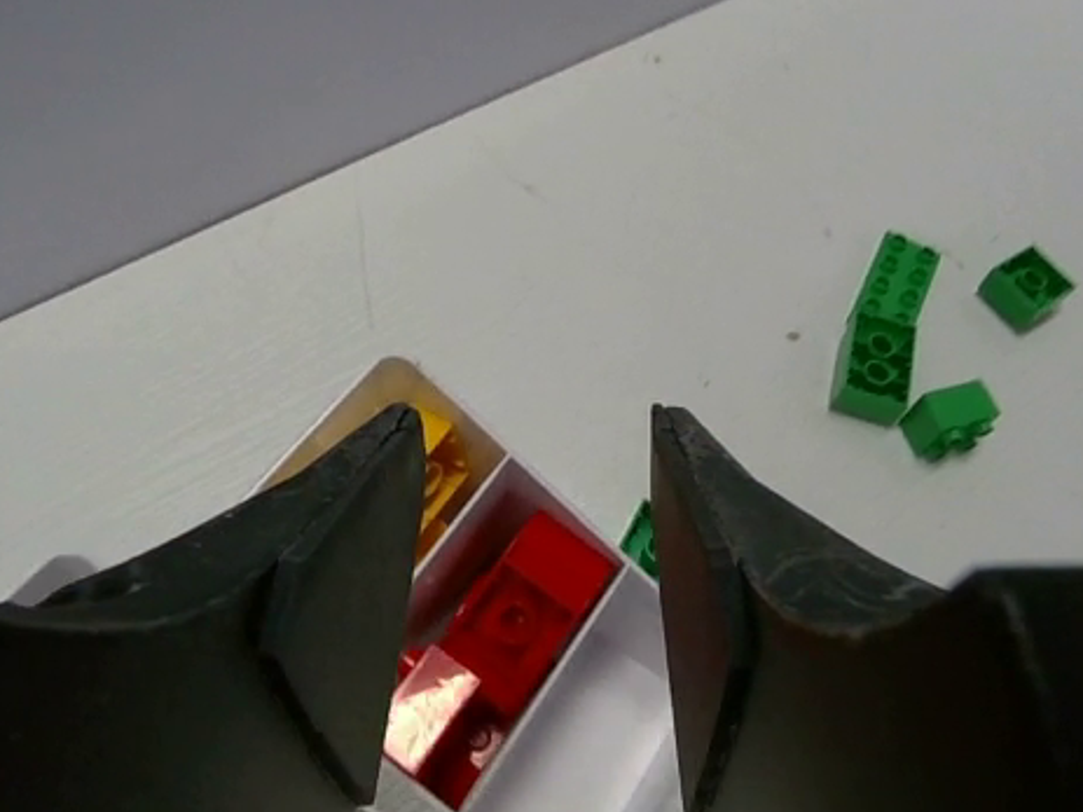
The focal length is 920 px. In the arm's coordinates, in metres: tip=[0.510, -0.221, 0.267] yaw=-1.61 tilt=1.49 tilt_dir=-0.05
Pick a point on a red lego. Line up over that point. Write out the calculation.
Red lego: at (520, 616)
Where the gripper would land: (505, 687)
Gap right in the image ≈ 0.003 m
Gap up in the image ≈ 0.021 m
Image right, in the arm's axes = (cos(yaw), sin(yaw)) = (cos(-1.61), sin(-1.61)) = (-0.039, -0.999)
Image up, in the arm's axes = (-sin(yaw), cos(yaw)) = (0.999, -0.039)
Move = gap right × image right + gap up × image up = 0.003 × (-0.039, -0.999) + 0.021 × (0.999, -0.039) = (0.021, -0.004) m
New position = tip + move = (0.510, -0.221) + (0.021, -0.004) = (0.531, -0.225) m
Distance to move = √(0.021² + (-0.004)²) = 0.021 m
Lined up before moving (within 0.02 m)? 0.021 ≥ 0.02, so no
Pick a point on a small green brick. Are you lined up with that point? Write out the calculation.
Small green brick: at (1023, 288)
Where the gripper would land: (505, 687)
Gap right in the image ≈ 0.259 m
Gap up in the image ≈ 0.213 m
Image right, in the arm's axes = (cos(yaw), sin(yaw)) = (cos(-1.61), sin(-1.61)) = (-0.039, -0.999)
Image up, in the arm's axes = (-sin(yaw), cos(yaw)) = (0.999, -0.039)
Move = gap right × image right + gap up × image up = 0.259 × (-0.039, -0.999) + 0.213 × (0.999, -0.039) = (0.203, -0.267) m
New position = tip + move = (0.510, -0.221) + (0.203, -0.267) = (0.713, -0.488) m
Distance to move = √(0.203² + (-0.267)²) = 0.335 m
Lined up (within 0.02 m)? 0.335 ≥ 0.02, so no
